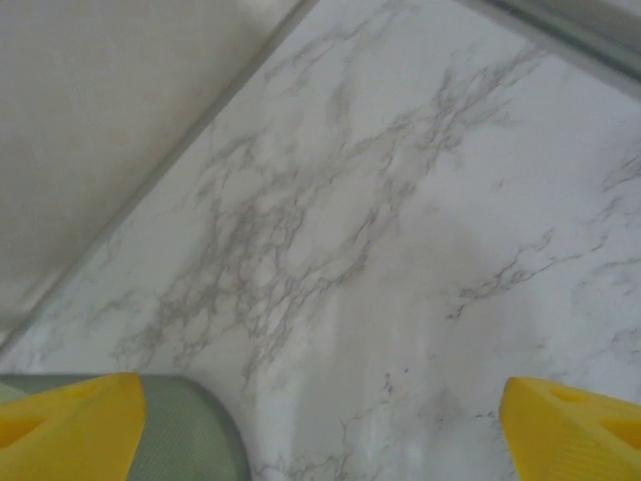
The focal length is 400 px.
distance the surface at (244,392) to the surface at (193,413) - 5.1cm.
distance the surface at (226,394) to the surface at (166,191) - 24.6cm.
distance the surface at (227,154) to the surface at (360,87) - 16.1cm.
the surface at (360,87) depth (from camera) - 38.2cm.
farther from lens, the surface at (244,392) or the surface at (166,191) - The surface at (166,191).
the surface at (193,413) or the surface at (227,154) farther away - The surface at (227,154).
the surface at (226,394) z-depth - 36.8cm.
